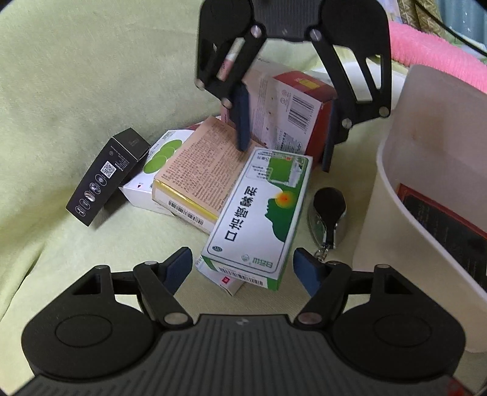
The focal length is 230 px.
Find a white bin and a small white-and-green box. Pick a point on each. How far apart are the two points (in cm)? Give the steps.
White bin: at (433, 150), depth ≈ 23.2 cm
Small white-and-green box: at (247, 246), depth ≈ 14.7 cm
Gap across the image ≈ 28.1 cm
Depth gap = 23.2 - 14.7 = 8.5 cm
Straight-line distance = sqrt(gap across the image^2 + depth gap^2) = sqrt(28.1^2 + 8.5^2) = 29.4 cm
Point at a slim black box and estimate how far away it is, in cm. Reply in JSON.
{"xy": [127, 147], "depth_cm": 23.3}
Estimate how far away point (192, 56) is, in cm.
28.1
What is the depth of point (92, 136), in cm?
25.7
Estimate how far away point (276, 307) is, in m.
0.18
